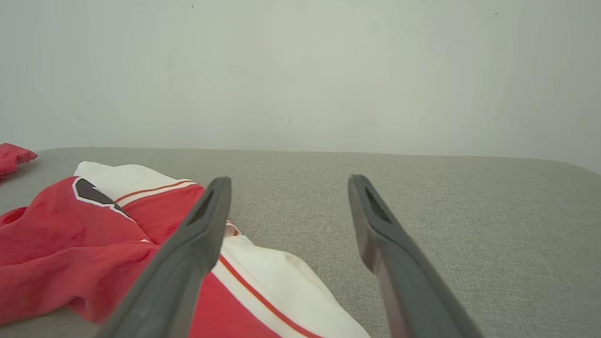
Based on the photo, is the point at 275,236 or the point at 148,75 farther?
the point at 148,75

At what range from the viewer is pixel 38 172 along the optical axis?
45.6 cm

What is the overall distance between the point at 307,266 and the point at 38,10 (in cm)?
85.0

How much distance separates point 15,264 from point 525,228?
456 millimetres

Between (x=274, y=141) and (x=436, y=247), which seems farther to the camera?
(x=274, y=141)

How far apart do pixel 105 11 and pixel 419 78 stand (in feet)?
2.23

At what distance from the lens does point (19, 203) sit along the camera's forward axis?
1.230ft

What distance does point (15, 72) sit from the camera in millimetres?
716

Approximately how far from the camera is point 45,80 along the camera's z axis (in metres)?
0.71

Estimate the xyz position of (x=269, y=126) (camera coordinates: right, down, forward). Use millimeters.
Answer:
(-69, -96, 664)

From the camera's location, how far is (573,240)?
0.28 metres

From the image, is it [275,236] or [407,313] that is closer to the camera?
[407,313]

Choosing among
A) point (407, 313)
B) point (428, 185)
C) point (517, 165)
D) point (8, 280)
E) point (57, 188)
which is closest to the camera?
point (407, 313)

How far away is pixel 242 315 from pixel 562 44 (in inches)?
26.25

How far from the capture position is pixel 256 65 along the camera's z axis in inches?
23.81

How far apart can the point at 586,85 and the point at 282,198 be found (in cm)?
60.6

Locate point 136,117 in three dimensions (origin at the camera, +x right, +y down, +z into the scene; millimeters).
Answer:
(-403, -128, 713)

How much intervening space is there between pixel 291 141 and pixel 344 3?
11.79 inches

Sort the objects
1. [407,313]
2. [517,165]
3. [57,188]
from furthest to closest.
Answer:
1. [517,165]
2. [57,188]
3. [407,313]

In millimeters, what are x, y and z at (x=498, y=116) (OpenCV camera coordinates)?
(392, -103, 570)

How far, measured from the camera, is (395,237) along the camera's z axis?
7.9 centimetres

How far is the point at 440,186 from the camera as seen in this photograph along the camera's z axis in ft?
1.21

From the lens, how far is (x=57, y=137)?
0.79 m
